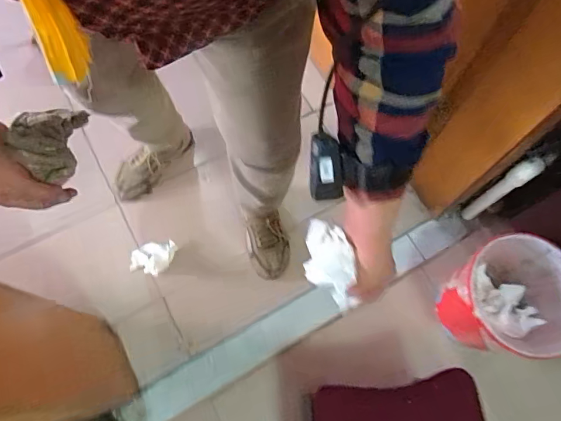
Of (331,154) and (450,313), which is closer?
(331,154)

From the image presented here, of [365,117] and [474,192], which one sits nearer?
[365,117]

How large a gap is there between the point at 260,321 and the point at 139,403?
31.0 centimetres

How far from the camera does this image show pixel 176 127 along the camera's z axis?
41.59 inches

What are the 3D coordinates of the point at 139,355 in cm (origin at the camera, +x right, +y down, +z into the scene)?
(-31.1, 32.2, 101.0)

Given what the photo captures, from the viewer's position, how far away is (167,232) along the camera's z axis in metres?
1.137

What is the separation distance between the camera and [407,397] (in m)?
0.769

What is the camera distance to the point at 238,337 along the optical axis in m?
1.037

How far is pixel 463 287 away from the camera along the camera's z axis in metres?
0.873

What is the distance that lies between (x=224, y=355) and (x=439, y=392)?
0.480 m

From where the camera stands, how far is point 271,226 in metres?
1.074

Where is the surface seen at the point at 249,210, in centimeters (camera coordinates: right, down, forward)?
(-7.5, 0.0, 107.1)

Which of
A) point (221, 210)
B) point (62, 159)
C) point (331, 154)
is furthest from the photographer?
point (221, 210)

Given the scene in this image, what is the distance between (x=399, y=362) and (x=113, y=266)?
2.348 ft

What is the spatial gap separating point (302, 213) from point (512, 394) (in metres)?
0.688

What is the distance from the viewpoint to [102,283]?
1.076 metres

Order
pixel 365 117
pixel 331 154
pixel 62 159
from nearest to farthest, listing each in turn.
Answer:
1. pixel 365 117
2. pixel 331 154
3. pixel 62 159

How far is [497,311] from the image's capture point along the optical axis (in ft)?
3.301

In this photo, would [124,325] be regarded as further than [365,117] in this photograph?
Yes

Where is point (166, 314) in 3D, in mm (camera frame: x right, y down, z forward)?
(-267, 242, 1057)

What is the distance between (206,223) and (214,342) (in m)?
0.301

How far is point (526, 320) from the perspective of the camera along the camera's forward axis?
3.122 ft

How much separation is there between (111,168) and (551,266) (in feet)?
3.416
